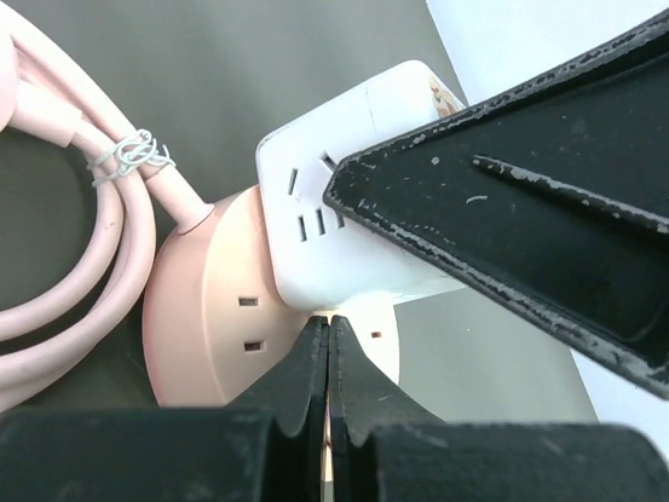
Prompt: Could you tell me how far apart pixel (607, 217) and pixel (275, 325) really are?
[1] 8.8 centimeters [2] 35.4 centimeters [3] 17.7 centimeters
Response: 1

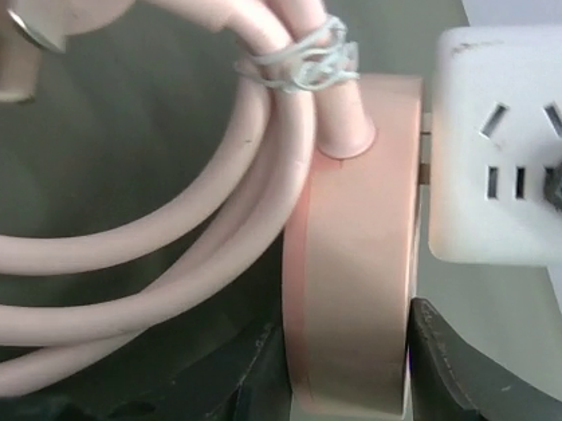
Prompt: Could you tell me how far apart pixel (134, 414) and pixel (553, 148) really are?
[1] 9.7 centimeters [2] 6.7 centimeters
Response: 1

